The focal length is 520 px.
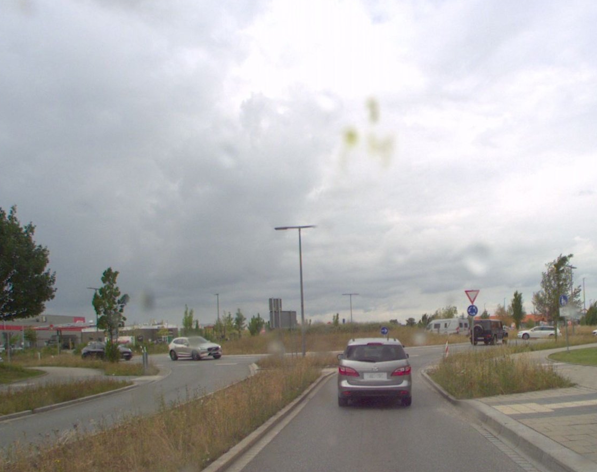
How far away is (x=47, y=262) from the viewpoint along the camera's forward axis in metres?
28.3

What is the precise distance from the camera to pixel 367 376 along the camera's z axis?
36.6 feet

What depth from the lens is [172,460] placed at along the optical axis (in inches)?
198

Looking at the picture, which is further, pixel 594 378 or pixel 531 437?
pixel 594 378

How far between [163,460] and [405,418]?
243 inches

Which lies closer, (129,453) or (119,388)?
(129,453)

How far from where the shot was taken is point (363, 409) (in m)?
10.8

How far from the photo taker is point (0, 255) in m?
26.4

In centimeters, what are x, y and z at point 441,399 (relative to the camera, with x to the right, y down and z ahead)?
(367, 408, 1236)

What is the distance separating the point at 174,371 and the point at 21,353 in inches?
2267

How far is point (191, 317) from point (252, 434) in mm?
75003

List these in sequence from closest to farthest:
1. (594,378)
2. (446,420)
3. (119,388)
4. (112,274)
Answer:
1. (446,420)
2. (594,378)
3. (119,388)
4. (112,274)

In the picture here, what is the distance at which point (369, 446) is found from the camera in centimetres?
687

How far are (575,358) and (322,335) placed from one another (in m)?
25.2

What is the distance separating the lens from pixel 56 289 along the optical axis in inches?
1109

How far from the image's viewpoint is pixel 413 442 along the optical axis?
7.08 metres

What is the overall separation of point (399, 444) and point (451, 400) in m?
5.25

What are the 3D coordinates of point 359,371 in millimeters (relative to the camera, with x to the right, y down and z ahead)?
(1363, 2951, 11069)

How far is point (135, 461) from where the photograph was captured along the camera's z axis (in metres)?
5.79

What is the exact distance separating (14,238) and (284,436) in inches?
921

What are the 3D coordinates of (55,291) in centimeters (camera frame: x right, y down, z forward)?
(-1226, 303, 2809)

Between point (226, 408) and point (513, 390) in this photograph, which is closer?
point (226, 408)

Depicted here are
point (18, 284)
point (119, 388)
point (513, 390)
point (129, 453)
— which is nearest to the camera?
point (129, 453)
